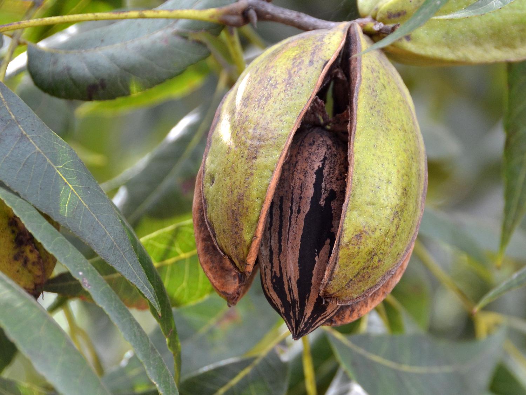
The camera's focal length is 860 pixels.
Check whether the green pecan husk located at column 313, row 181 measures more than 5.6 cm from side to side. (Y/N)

N

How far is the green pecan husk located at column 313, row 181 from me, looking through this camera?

14.4 cm

